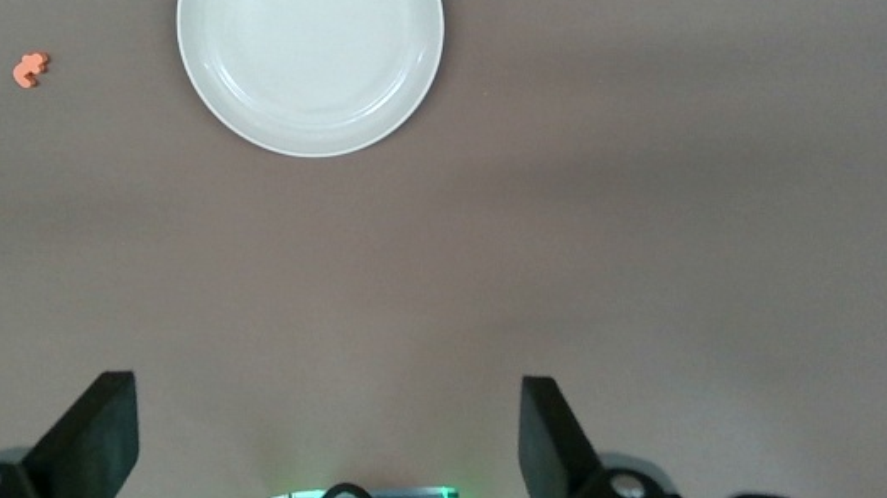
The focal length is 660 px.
- Tell me how much farther the gripper must advance to line up with the plate at (311,16). Measure in cm.
- ~35.6 cm
- What's the planar correction from the current tool axis to the plate at (311,16)? Measure in cm.
- 3.6 cm to the left and 12.5 cm up
